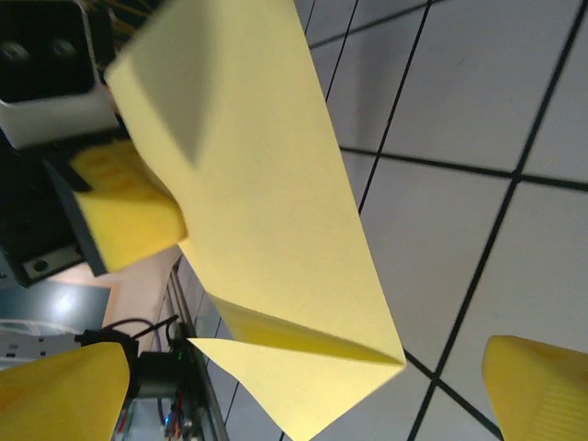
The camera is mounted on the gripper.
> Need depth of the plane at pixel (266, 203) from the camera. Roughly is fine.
10 cm
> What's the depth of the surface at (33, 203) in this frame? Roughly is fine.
17 cm
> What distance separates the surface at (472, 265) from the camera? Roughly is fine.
17 cm
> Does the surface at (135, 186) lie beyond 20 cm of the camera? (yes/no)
no
